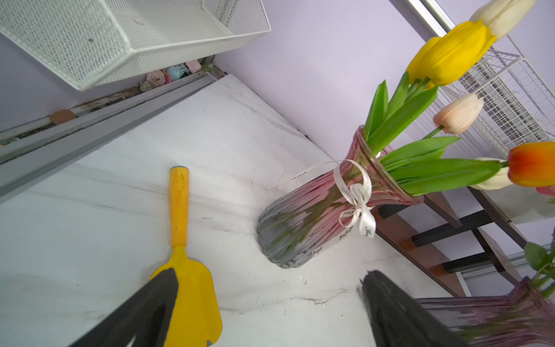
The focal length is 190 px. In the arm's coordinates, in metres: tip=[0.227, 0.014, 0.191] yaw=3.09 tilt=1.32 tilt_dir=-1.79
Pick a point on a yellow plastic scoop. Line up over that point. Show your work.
Yellow plastic scoop: at (195, 323)
Where the gripper would land: (179, 333)
Offset right in the image ≈ 0.014 m
Offset up in the image ≈ 0.008 m
Image right, in the arm's axes = (cos(yaw), sin(yaw)) = (cos(3.09), sin(3.09)) = (-0.999, 0.052)
Image up, in the arm's axes = (-sin(yaw), cos(yaw)) = (-0.052, -0.999)
Move = offset right · image right + offset up · image up = 0.014 · (-0.999, 0.052) + 0.008 · (-0.052, -0.999) = (-0.014, -0.007) m
Goal = tip + move = (0.227, 0.014) + (-0.014, -0.007) = (0.213, 0.007) m
Length of the move = √((-0.014)² + (-0.007)²) = 0.016 m
Lined up before moving (within 0.02 m)? 0.016 < 0.02, so yes
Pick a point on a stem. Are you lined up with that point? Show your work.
Stem: at (438, 129)
Where the gripper would land: (179, 333)
Offset right in the image ≈ 0.184 m
Offset up in the image ≈ 0.171 m
Image right, in the arm's axes = (cos(yaw), sin(yaw)) = (cos(3.09), sin(3.09)) = (-0.999, 0.052)
Image up, in the arm's axes = (-sin(yaw), cos(yaw)) = (-0.052, -0.999)
Move = offset right · image right + offset up · image up = 0.184 · (-0.999, 0.052) + 0.171 · (-0.052, -0.999) = (-0.193, -0.161) m
Goal = tip + move = (0.227, 0.014) + (-0.193, -0.161) = (0.034, -0.147) m
Length of the move = √((-0.193)² + (-0.161)²) = 0.251 m
Lined up (within 0.02 m)? 0.251 ≥ 0.02, so no
